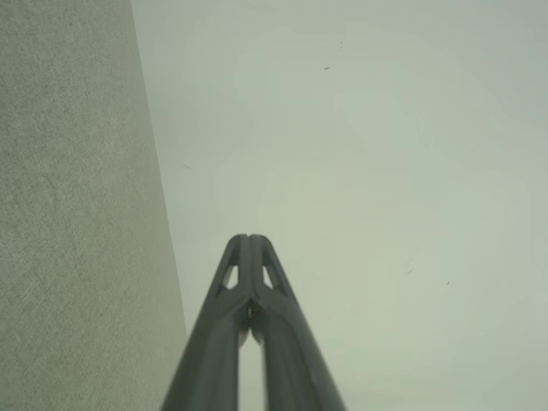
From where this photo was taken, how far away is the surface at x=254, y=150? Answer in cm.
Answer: Approx. 54.5 cm.
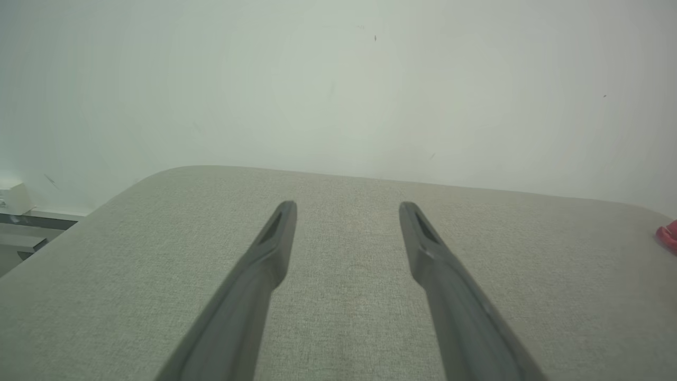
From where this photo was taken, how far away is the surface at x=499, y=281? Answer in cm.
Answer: Approx. 26.5 cm.
